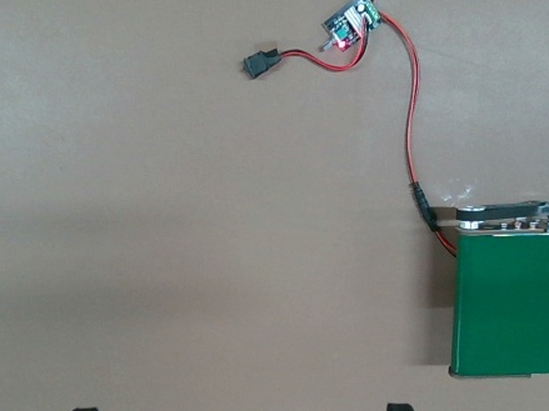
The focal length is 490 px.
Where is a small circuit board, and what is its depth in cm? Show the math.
Location: (345, 25)
Edge pixels: (324, 44), (374, 5)
Apparent size = √((374 - 324)² + (44 - 5)²) = 63 px
Real size ≈ 6.2 cm
Distance from the camera = focal length · real size / apparent size = 490 · 6.2 / 63 = 48.2 cm
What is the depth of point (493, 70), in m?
0.507
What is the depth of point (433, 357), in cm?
57.4
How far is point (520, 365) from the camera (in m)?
0.498
